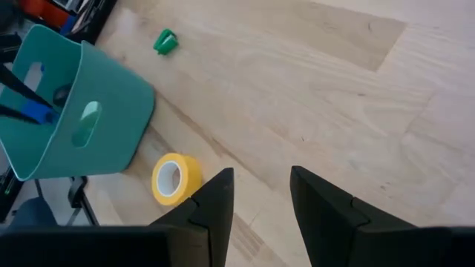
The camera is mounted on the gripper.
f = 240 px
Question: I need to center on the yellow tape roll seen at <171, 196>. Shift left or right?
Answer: From what I can see, left.

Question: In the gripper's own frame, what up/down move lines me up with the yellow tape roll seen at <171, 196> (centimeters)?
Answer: It's 10.9 centimeters down in the gripper's frame.

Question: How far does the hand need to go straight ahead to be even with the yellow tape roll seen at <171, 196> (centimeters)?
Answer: About 14.1 centimeters.

